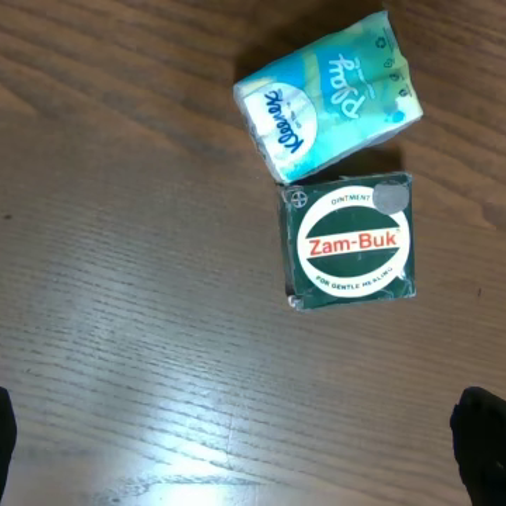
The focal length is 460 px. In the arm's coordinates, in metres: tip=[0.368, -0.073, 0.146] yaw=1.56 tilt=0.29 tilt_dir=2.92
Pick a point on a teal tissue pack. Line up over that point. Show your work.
Teal tissue pack: pixel (329, 96)
Where the gripper would land: (209, 266)
Error right in the picture ≈ 0.051 m
Error up in the picture ≈ 0.085 m
Picture right, in the arm's axes = (cos(yaw), sin(yaw)) = (cos(1.56), sin(1.56)) = (0.011, 1.000)
Picture up, in the arm's axes = (-sin(yaw), cos(yaw)) = (-1.000, 0.011)
Move = error right × picture right + error up × picture up = 0.051 × (0.011, 1.000) + 0.085 × (-1.000, 0.011) = (-0.084, 0.052) m
Target = tip + move = (0.368, -0.073) + (-0.084, 0.052) = (0.284, -0.021) m
Distance to move = √((-0.084)² + 0.052²) = 0.099 m
Lined up already (within 0.02 m)? 0.099 ≥ 0.02, so no
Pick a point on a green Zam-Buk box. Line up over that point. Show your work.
Green Zam-Buk box: pixel (353, 242)
Where the gripper would land: (209, 266)
Error right in the picture ≈ 0.069 m
Error up in the picture ≈ 0.018 m
Picture right, in the arm's axes = (cos(yaw), sin(yaw)) = (cos(1.56), sin(1.56)) = (0.011, 1.000)
Picture up, in the arm's axes = (-sin(yaw), cos(yaw)) = (-1.000, 0.011)
Move = error right × picture right + error up × picture up = 0.069 × (0.011, 1.000) + 0.018 × (-1.000, 0.011) = (-0.017, 0.069) m
Target = tip + move = (0.368, -0.073) + (-0.017, 0.069) = (0.351, -0.004) m
Distance to move = √((-0.017)² + 0.069²) = 0.071 m
Lined up already (within 0.02 m)? 0.071 ≥ 0.02, so no
